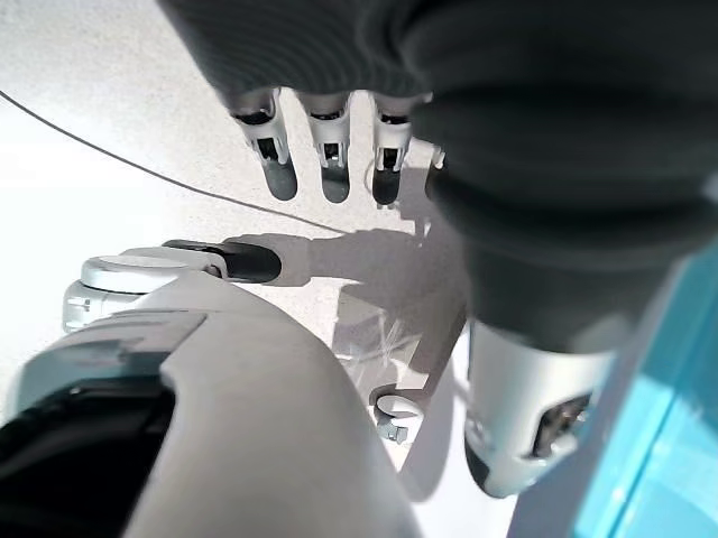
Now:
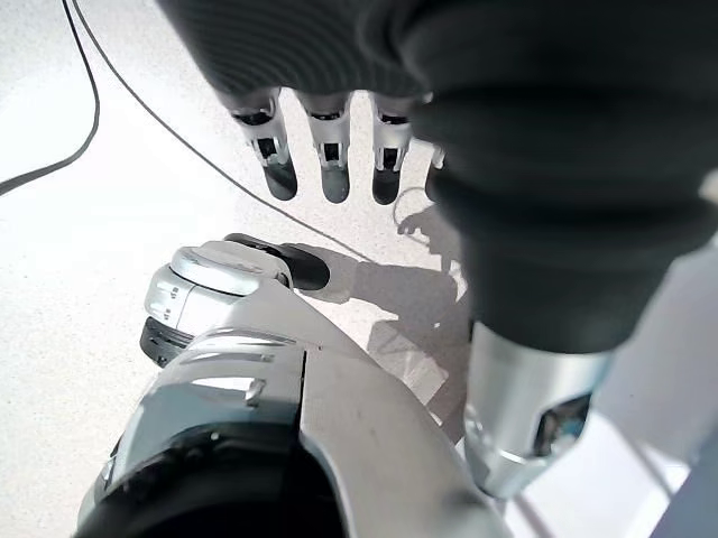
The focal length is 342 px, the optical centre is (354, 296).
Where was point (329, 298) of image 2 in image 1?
[284, 283]
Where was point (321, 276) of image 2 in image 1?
[272, 263]
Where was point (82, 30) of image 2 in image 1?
out of view
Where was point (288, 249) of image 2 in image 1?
[231, 245]
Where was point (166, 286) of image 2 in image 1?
[78, 300]
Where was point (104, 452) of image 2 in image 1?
hidden
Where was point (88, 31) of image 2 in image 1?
out of view
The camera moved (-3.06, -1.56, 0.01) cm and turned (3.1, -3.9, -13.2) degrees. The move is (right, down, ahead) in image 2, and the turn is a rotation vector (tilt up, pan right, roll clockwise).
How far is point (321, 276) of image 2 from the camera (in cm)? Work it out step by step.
Same point in image 1: (272, 263)
Lens distortion: small
With the camera's turn undone = (272, 263) rotated by (-3.1, 3.9, 13.2) degrees = (304, 267)
Disparity in x = 304 - 321 = -17 px
Pixels from centre = 304 - 354 = -50 px
Depth = (focal length * move right - pixels from centre * move ahead) / disparity = (342 * (-3.06) - (-50) * 0.01) / (-17) = (-1046.52 - (-0.5)) / (-17) = -1046.02 / (-17) = 61.5 cm
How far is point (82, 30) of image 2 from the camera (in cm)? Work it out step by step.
Same point in image 1: out of view, so can't triangulate
Estimated depth ~ 48.9 cm
